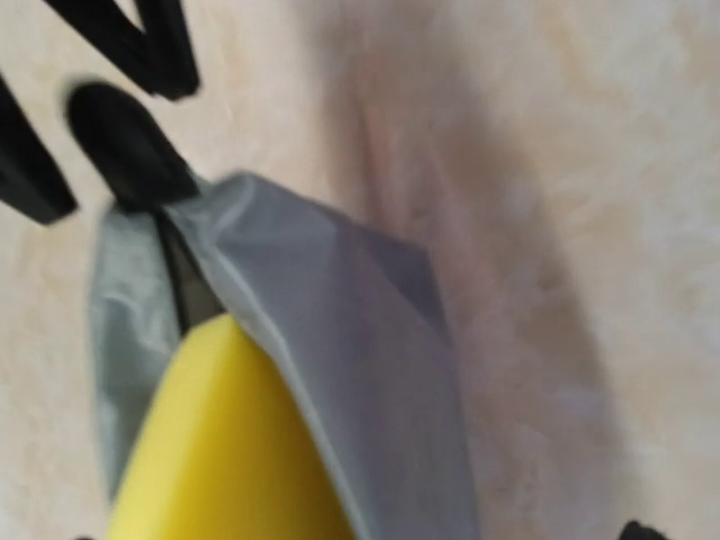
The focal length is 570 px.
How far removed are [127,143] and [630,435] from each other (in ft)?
0.608

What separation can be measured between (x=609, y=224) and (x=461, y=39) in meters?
0.098

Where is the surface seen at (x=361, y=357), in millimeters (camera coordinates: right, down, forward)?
(2, 19, 125)

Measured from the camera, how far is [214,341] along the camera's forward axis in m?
0.134

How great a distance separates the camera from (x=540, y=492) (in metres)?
0.192

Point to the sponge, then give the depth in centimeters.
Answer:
[226, 451], 11.9 centimeters

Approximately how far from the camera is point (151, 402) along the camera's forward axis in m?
0.148

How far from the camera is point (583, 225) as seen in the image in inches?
8.06

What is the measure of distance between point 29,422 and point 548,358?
23.3cm

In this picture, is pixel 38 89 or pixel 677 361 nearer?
pixel 677 361

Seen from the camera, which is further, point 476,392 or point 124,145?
point 476,392

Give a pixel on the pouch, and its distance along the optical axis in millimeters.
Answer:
(339, 326), 126 millimeters

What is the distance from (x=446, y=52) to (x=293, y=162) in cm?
7.9

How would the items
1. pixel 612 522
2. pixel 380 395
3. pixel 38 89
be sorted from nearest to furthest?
pixel 380 395 < pixel 612 522 < pixel 38 89

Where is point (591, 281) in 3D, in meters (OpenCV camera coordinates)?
(0.087, 0.004, 0.201)

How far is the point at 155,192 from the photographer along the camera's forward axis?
0.432ft

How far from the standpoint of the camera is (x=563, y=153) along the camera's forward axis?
21.1 centimetres

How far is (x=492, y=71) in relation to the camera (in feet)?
0.734

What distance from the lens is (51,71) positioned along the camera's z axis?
281mm
